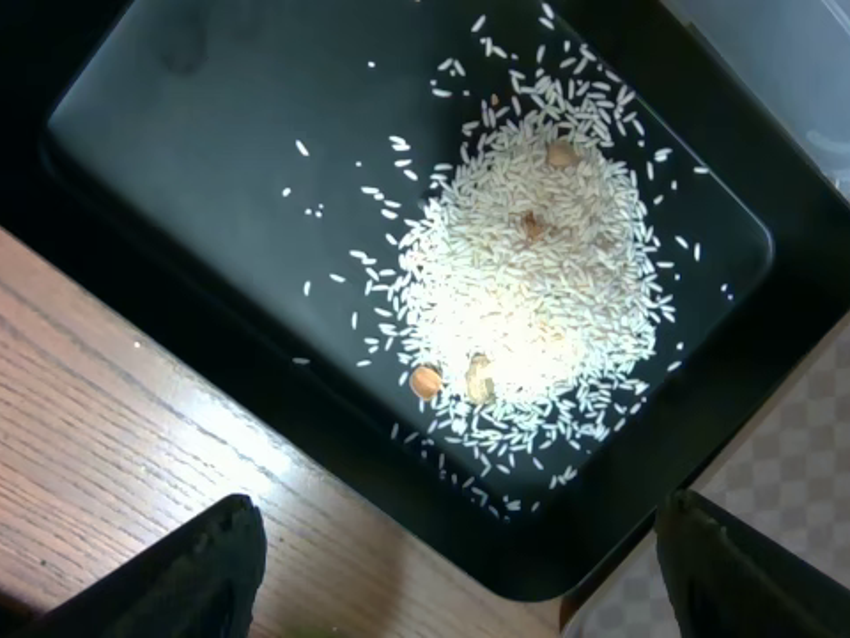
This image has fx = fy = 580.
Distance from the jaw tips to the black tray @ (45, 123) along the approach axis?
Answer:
About 5.8 inches.
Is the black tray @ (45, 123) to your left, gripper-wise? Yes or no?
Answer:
Yes.
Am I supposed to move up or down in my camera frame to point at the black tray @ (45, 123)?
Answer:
Up.
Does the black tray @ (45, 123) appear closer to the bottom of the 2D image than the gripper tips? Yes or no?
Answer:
No.
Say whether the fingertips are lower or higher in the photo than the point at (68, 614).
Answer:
Higher.
